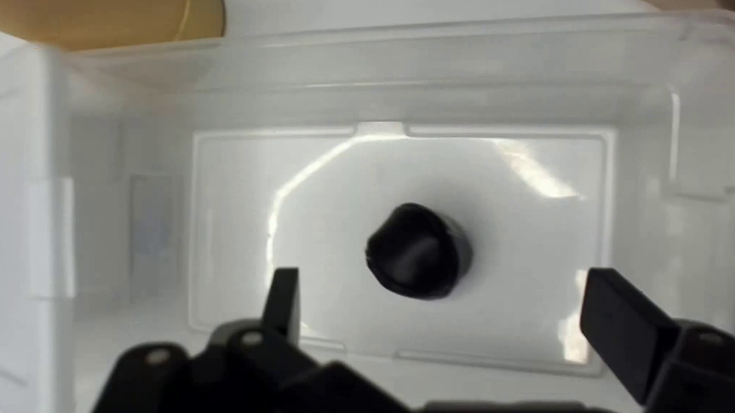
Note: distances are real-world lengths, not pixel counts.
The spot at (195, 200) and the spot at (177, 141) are 0.044 m apart.
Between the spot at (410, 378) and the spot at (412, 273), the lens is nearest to the spot at (412, 273).
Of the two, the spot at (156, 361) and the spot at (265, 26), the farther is the spot at (265, 26).
